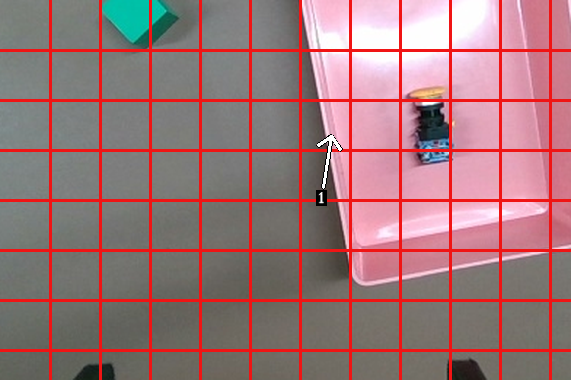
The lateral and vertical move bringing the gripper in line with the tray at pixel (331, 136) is 2.5 cm right and 4.4 cm up.
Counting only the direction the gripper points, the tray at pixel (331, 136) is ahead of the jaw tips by 38.3 cm.
